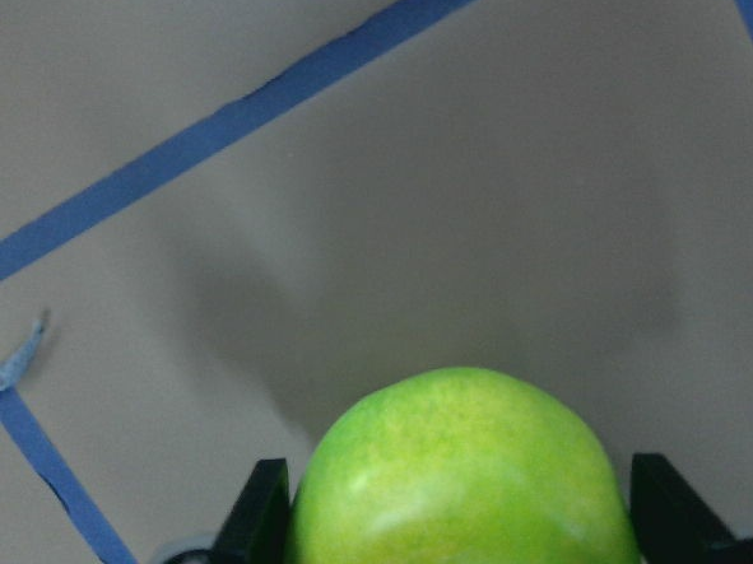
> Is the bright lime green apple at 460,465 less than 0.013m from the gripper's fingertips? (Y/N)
N.
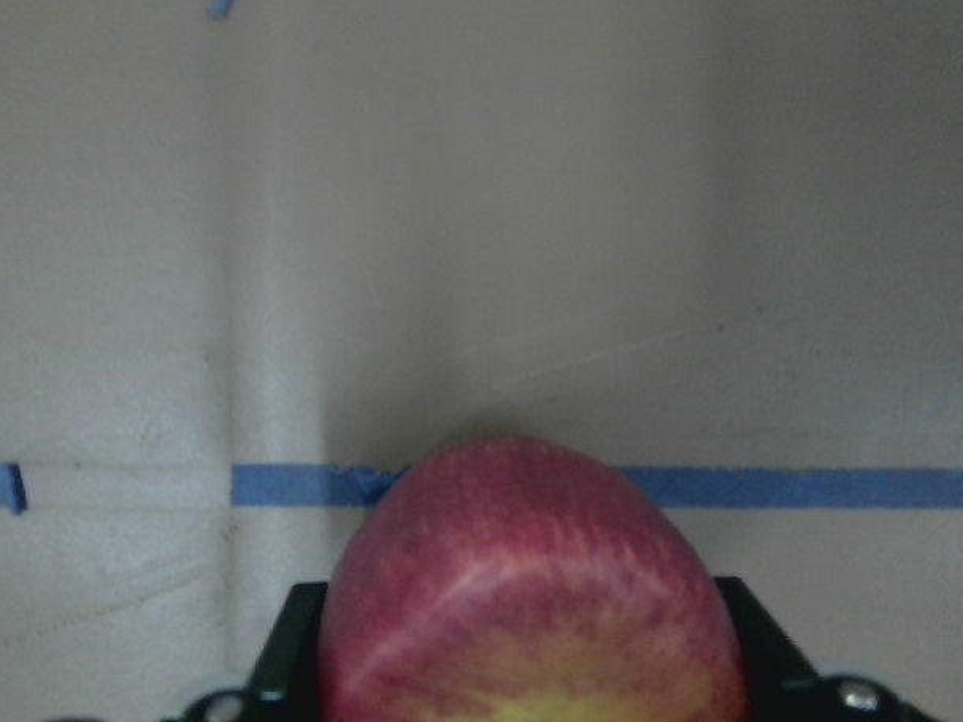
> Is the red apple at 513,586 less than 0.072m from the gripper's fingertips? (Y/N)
Y.
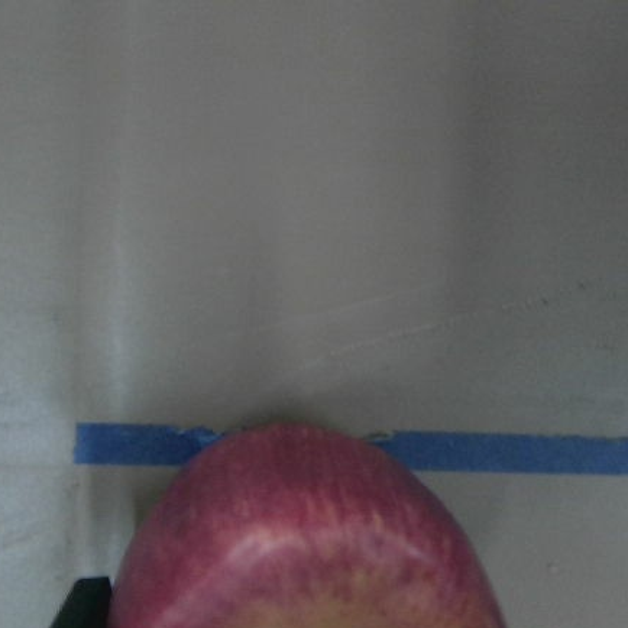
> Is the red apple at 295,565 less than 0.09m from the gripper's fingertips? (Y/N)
Y.
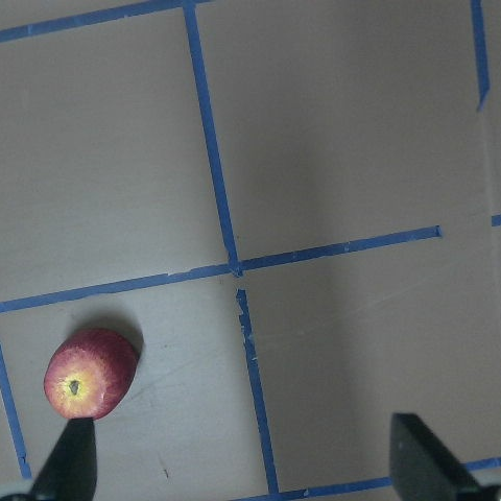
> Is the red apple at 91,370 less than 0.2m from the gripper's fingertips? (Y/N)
N.
